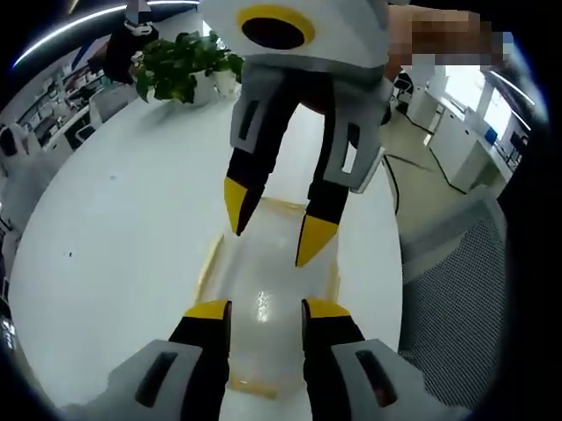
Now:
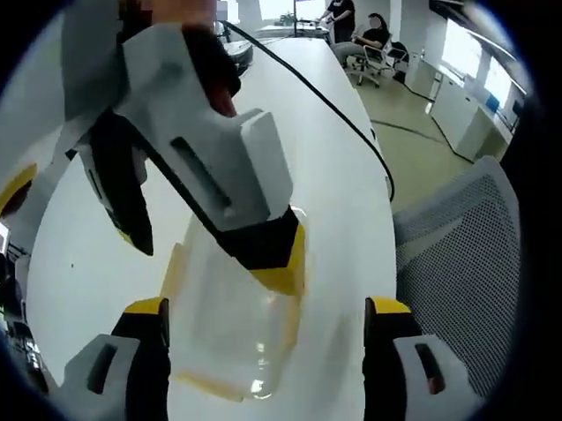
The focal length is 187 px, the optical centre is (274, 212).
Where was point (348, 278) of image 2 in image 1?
[365, 287]
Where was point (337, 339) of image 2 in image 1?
hidden
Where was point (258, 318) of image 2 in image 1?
[285, 322]
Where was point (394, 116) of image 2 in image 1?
[394, 146]
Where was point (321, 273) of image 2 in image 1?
[342, 282]
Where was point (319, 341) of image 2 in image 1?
hidden
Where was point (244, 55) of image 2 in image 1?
hidden
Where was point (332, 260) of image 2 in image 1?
[351, 272]
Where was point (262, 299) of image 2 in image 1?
[290, 305]
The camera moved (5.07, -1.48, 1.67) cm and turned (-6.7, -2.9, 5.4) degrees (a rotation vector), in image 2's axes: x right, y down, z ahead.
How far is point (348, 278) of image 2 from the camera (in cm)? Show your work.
In image 1: (365, 287)
Lens distortion: too large to triangulate
Depth by eye ~ 19.5 cm
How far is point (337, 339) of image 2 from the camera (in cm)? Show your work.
In image 1: hidden, so can't triangulate
Depth by eye ~ 16.0 cm
